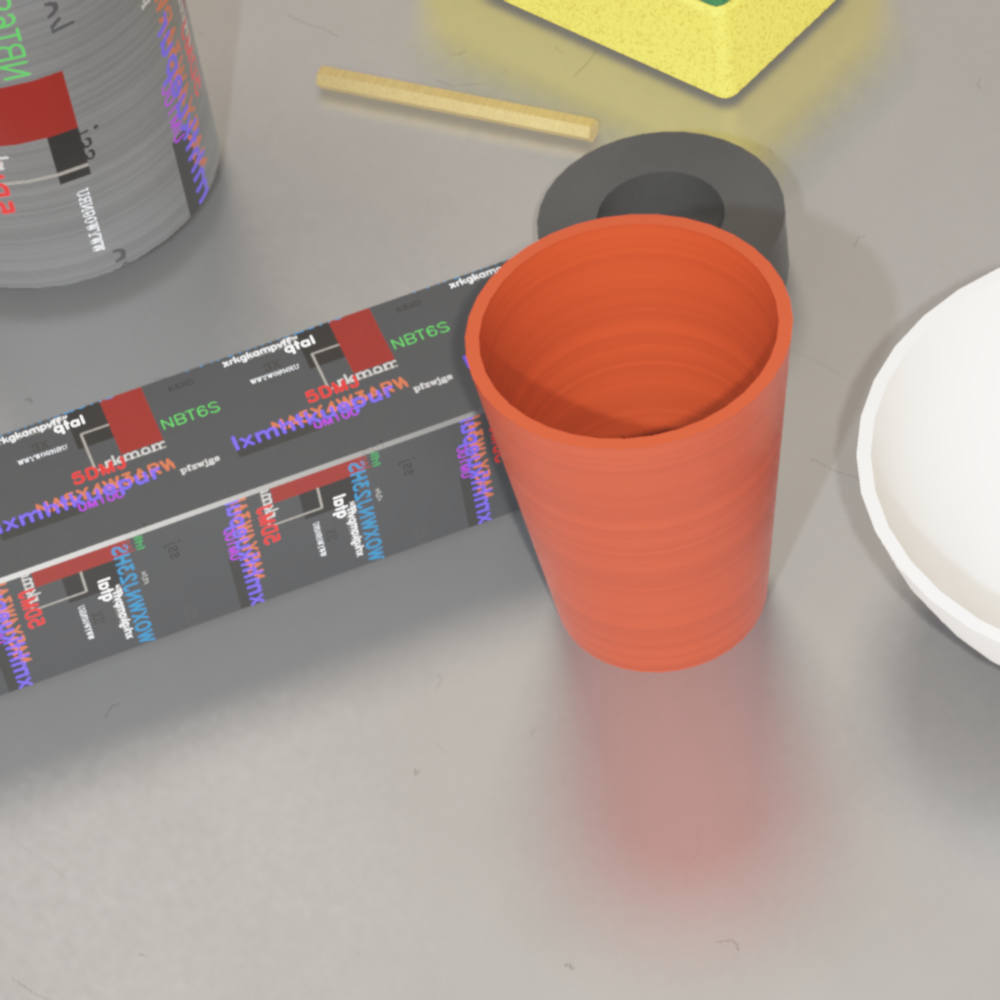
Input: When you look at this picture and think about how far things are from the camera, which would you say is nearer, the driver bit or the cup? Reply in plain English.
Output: That would be the cup.
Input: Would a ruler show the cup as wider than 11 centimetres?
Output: no
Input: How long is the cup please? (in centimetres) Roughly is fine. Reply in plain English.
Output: I'd put the cup at 10 centimetres.
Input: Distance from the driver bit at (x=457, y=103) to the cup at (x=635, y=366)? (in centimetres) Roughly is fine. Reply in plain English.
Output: approx 16 centimetres
